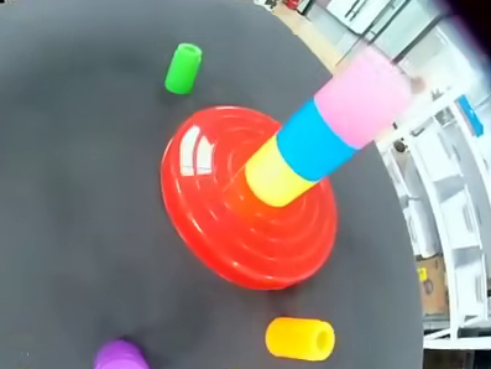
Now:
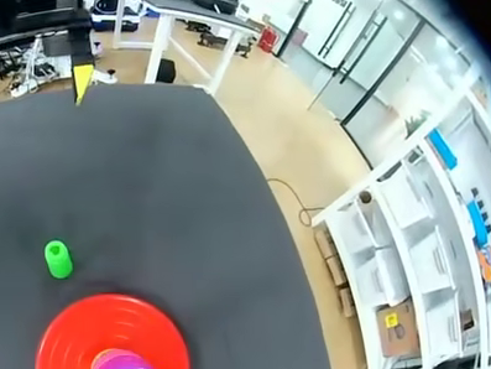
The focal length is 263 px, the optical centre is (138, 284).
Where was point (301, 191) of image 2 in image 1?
hidden
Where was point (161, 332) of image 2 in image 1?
hidden
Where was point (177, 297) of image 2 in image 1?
hidden
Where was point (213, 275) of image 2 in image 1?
hidden
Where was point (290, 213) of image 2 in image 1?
hidden
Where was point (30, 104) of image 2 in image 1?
out of view
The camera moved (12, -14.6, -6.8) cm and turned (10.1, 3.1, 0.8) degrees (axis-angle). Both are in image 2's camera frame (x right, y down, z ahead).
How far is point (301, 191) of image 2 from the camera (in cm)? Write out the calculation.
Match in image 1: hidden, so can't triangulate
Estimated depth ~ 139.7 cm
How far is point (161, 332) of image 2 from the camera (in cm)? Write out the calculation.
Match in image 1: hidden, so can't triangulate
Estimated depth ~ 28.7 cm
